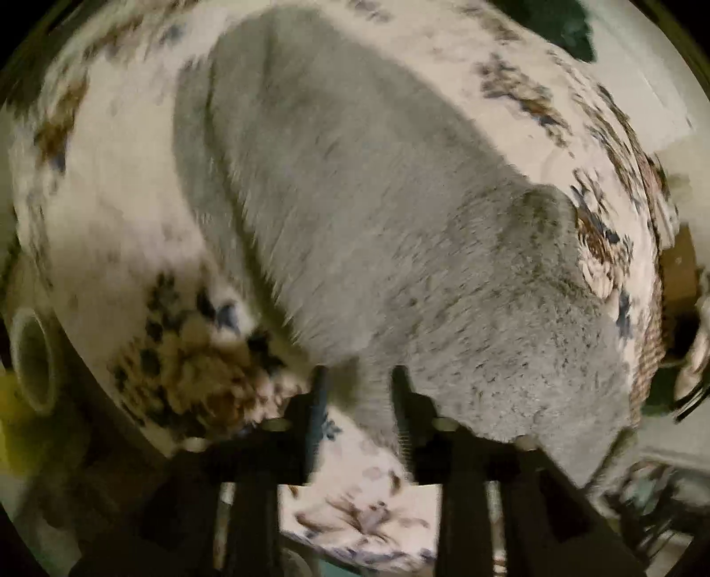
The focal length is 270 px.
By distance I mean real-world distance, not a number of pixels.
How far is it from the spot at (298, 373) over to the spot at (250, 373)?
The 3D distance between the spot at (298, 373) and the spot at (250, 373) comes to 1.5in.
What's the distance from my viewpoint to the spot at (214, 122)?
The camera sees the spot at (214, 122) at a depth of 6.7in.
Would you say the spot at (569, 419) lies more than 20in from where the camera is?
nope
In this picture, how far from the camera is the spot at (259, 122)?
Seen from the camera, the spot at (259, 122) lies at a depth of 7.1in.
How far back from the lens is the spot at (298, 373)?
The spot at (298, 373) lies at roughly 8.1in from the camera.
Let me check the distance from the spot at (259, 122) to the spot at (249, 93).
Taking depth into account, the spot at (259, 122) and the spot at (249, 93) are 1.6in apart.
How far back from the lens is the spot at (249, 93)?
The distance from the camera to the spot at (249, 93) is 7.0in.
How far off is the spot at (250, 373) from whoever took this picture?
The depth of the spot at (250, 373) is 7.8in.
